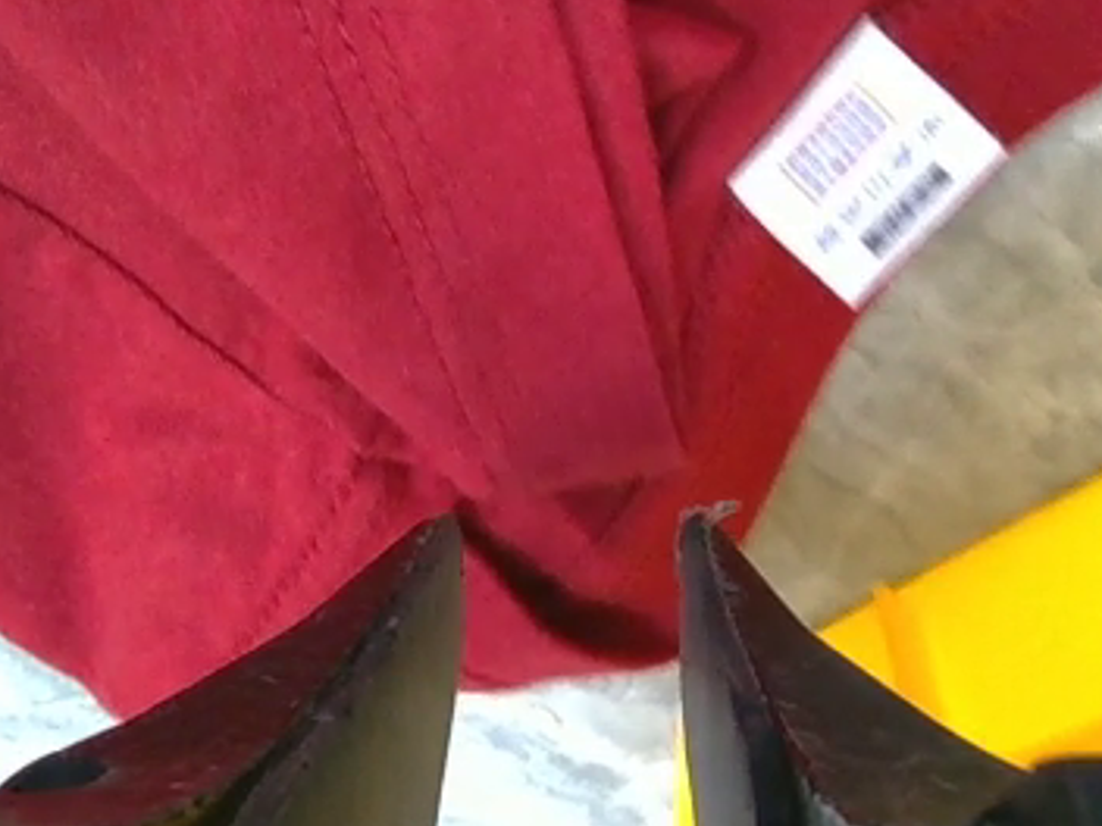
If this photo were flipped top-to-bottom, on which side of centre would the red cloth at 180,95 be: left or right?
left
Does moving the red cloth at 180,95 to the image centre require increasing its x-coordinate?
yes
